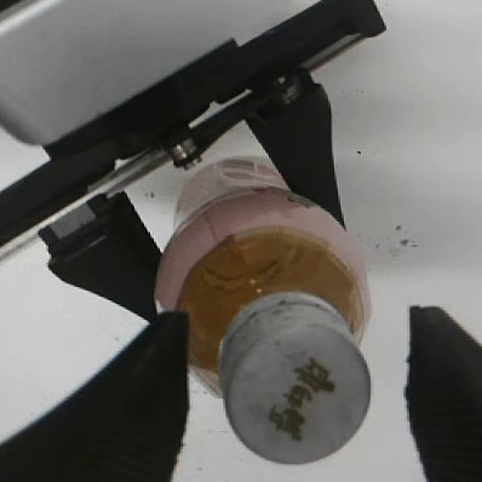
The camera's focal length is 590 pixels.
The distance from the gripper fingertips to the cap at [296, 382] is what (mm)? A rough figure will do. Format: JSON

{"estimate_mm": 15}

